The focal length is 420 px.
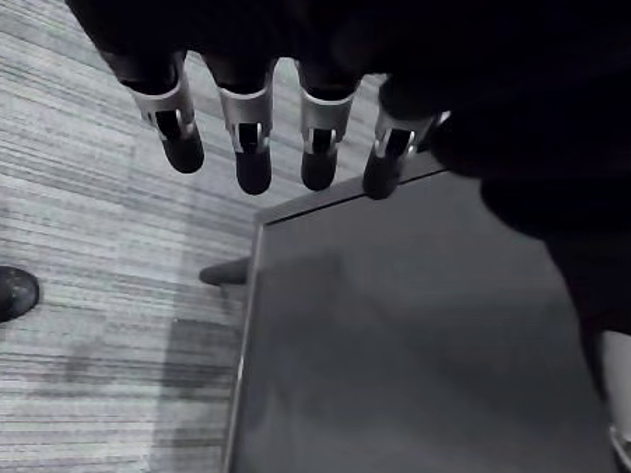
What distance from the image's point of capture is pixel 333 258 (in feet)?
1.000

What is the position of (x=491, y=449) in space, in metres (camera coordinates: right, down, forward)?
(0.076, 0.092, 0.175)

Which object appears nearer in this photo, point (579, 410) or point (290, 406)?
point (579, 410)

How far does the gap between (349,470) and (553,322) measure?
0.509 feet

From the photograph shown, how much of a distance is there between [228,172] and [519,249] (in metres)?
0.563

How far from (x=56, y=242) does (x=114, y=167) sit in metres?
0.126

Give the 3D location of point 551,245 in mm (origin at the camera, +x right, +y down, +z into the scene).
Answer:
(37, 1, 64)

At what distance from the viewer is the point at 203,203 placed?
661 mm

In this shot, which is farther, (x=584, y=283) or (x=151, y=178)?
(x=151, y=178)

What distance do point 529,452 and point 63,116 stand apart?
2.089 ft

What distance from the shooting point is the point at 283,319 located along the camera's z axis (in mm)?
351

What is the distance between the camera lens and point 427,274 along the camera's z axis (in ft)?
0.736

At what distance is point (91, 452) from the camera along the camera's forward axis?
55.5cm

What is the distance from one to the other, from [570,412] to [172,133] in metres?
0.180

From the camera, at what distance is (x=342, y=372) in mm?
271

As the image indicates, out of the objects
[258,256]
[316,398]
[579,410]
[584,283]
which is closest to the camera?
[584,283]

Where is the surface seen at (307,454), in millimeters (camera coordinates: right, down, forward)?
(-6, 152, 288)

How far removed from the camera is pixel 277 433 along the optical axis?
1.064 ft

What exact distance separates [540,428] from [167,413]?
22.43 inches

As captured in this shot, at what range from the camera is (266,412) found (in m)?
0.346

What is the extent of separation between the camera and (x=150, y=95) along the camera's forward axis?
0.131 meters

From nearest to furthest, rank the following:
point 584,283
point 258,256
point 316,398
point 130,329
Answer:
point 584,283, point 316,398, point 258,256, point 130,329
